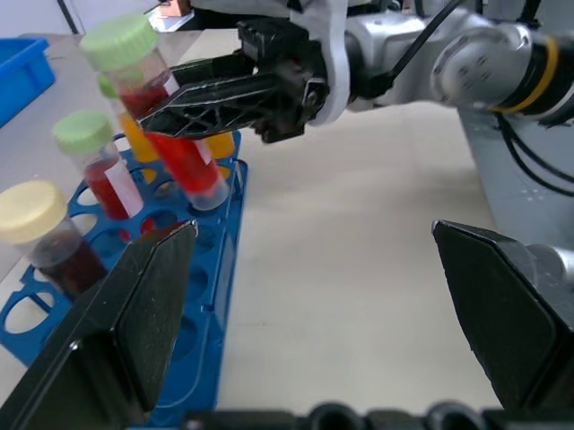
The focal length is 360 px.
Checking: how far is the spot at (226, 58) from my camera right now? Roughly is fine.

It's about 9 in away.

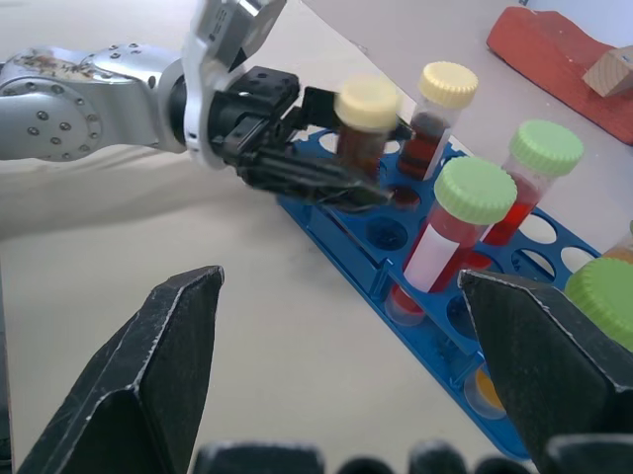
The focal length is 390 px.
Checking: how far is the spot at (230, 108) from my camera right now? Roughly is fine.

It's about 9 in away.

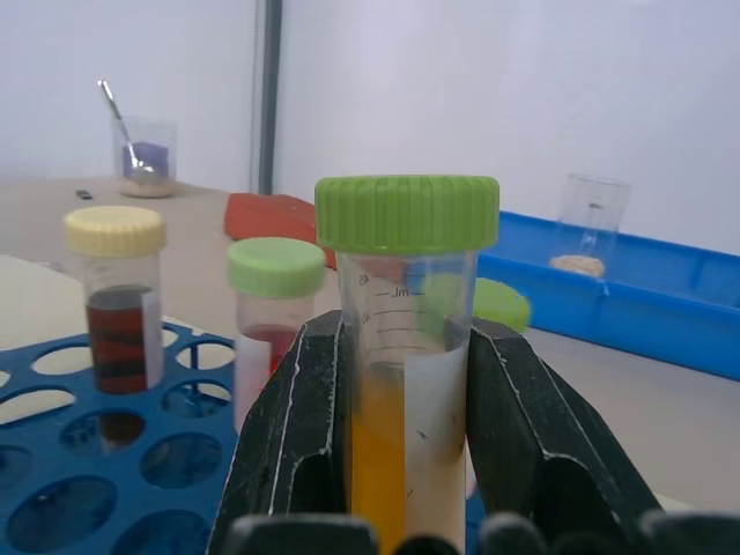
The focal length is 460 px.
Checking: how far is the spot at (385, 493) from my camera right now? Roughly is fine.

It's about 3 in away.

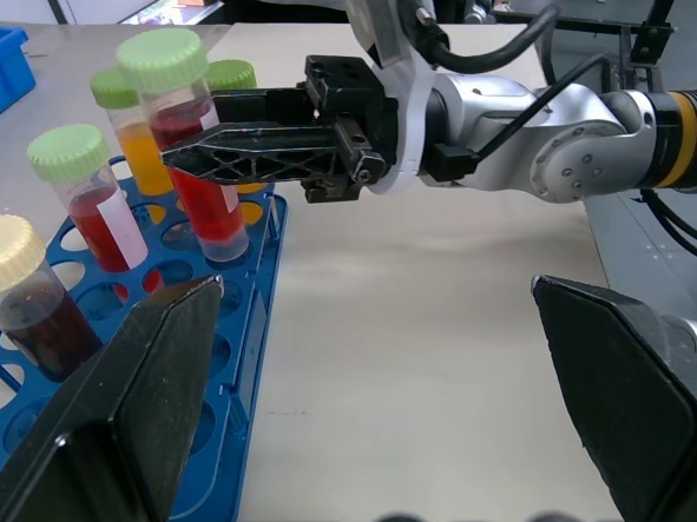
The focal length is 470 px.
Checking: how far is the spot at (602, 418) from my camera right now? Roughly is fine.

It's about 3 in away.

